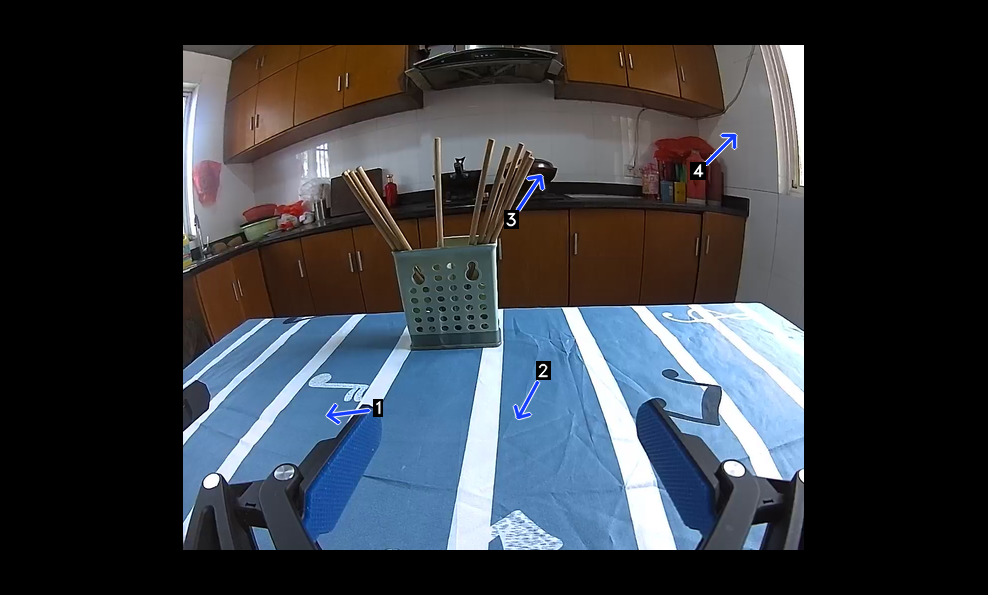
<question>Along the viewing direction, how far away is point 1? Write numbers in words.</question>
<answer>Two hundred ninety-eight millimetres</answer>
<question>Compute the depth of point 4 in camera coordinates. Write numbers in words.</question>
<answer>One thousand three hundred fifty millimetres</answer>
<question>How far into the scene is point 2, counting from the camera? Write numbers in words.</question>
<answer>Two hundred ninety-two millimetres</answer>
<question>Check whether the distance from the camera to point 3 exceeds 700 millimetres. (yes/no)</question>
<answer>Yes</answer>
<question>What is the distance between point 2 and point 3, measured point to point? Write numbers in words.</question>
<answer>One thousand five hundred eighty-nine millimetres</answer>
